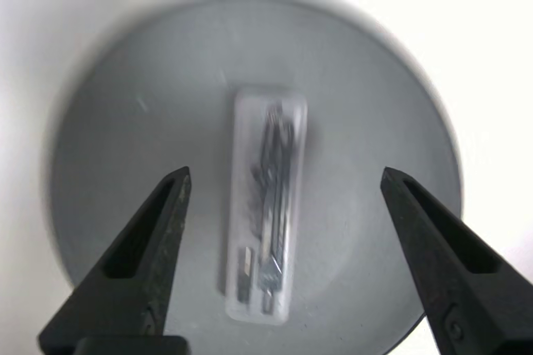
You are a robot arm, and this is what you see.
Input: the translucent gray case seen at (265, 205) broader than 65 mm
Write 1 for yes and 0 for no.
Output: 0
Input: Can you estimate how long the translucent gray case seen at (265, 205) is? Roughly is fine.
Output: ~139 mm
Input: How much is the distance from the gray plate seen at (136, 128) to the translucent gray case seen at (265, 205)? Roughly is fine.
Output: ~87 mm
